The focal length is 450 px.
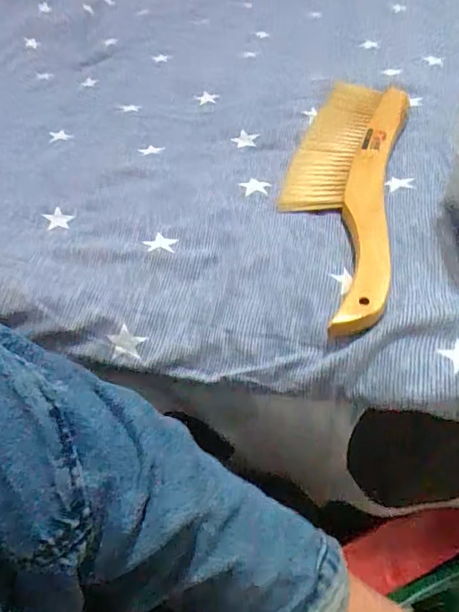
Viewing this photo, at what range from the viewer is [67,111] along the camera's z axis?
668 mm

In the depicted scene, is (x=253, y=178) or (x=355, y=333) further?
(x=253, y=178)

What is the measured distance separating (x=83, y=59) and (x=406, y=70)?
0.546m

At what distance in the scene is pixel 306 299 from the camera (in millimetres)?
388

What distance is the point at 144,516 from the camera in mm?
253

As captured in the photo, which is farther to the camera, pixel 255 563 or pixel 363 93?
pixel 363 93

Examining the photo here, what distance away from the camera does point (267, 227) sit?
44.1 centimetres

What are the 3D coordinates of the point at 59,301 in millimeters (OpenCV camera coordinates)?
(-151, -4, 402)

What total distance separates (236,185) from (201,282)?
0.131 m

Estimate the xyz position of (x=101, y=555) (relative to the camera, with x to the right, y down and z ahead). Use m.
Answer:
(-0.068, 0.134, 0.243)

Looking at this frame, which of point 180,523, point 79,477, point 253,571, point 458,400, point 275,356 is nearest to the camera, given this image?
point 79,477

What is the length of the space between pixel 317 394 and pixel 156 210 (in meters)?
0.243

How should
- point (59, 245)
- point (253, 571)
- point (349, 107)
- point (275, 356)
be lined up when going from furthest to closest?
point (349, 107) > point (59, 245) > point (275, 356) > point (253, 571)

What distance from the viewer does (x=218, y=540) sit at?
287mm

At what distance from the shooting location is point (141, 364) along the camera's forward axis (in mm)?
389

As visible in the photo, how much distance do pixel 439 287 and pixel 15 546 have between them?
0.345 m

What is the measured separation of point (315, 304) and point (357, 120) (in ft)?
0.872

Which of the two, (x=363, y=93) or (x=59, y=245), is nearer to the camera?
(x=59, y=245)

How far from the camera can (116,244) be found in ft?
1.441

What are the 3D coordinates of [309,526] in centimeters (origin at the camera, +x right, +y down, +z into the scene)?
(6.0, 16.5, 33.9)

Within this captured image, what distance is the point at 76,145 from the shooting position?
0.583m

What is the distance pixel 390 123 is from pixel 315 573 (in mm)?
447

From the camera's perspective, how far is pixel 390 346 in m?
0.345
